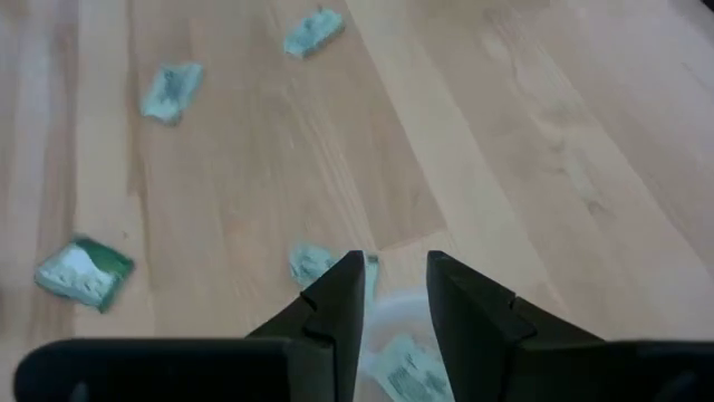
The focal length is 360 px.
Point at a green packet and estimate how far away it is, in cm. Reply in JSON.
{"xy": [83, 274], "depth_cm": 21.5}
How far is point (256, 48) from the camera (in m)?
0.30
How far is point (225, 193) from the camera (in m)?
0.24
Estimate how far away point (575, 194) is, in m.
0.24
